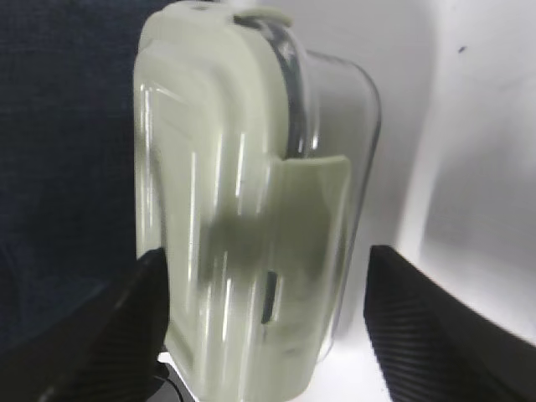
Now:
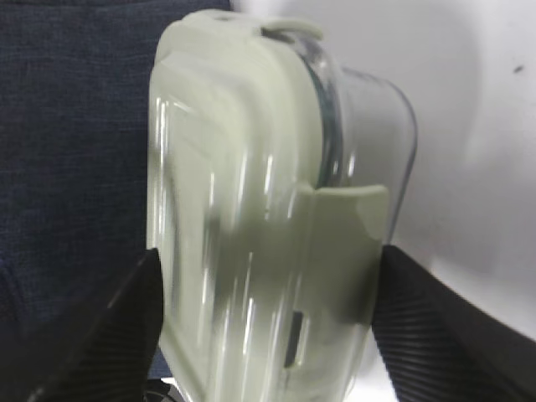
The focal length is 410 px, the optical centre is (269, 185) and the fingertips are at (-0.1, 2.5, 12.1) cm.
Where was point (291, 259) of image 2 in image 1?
[266, 224]
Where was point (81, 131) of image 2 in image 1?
[70, 119]
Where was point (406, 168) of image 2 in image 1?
[372, 142]
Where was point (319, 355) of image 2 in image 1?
[294, 310]
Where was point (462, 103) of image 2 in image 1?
[417, 82]
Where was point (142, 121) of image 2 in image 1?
[128, 108]
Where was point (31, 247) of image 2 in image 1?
[26, 230]
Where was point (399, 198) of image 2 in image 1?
[366, 170]
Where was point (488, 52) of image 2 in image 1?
[437, 35]
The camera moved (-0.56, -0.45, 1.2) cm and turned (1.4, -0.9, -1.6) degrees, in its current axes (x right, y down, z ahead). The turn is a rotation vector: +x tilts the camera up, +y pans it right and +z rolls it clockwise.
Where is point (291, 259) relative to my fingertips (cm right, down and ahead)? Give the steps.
In image 1: (266, 224)
Lens distortion: small
Corrected for the turn = (266, 224) rotated by (-1.4, 0.9, 1.6) degrees = (271, 234)
Parallax in y = 234 - 259 = -25 px
Pixels from centre = 234 - 185 = 49 px
Depth = (focal length * move down - pixels from centre * move ahead) / parallax = (410 * (-0.45) - 49 * 1.2) / (-25) = (-184.5 - 58.8) / (-25) = -243.3 / (-25) = 9.7 cm
Right of the camera = (x - centre x) * depth / focal length = (291 - 269) * 9.7 / 410 = 0.5 cm
Down from the camera = (y - centre y) * depth / focal length = (259 - 185) * 9.7 / 410 = 1.8 cm
Offset = (right, down, depth) - fingertips = (0.5, 1.8, 9.7) - (-0.1, 2.5, 12.1) = (0.6, -0.7, -2.4) cm
Would the fingertips close on that exact spot? maybe
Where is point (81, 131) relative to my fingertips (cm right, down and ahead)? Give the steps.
In image 1: (70, 119)
Lens distortion: small
Corrected for the turn = (70, 119) rotated by (-1.4, 0.9, 1.6) degrees = (80, 124)
Parallax in y = 124 - 131 = -7 px, too small to triangulate
Depth by eye: about 20.1 cm
Right of the camera = (x - centre x) * depth / focal length = (81 - 269) * 20.1 / 410 = -9.2 cm
Down from the camera = (y - centre y) * depth / focal length = (131 - 185) * 20.1 / 410 = -2.6 cm
Offset = (right, down, depth) - fingertips = (-9.2, -2.6, 20.1) - (-0.1, 2.5, 12.1) = (-9.1, -5.1, 8.0) cm
Would the fingertips close on that exact spot? no
